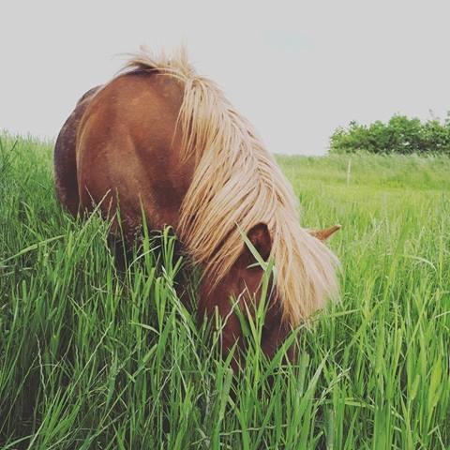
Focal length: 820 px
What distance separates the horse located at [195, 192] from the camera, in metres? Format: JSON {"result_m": 2.99}
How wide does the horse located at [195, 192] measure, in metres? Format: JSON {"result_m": 0.63}
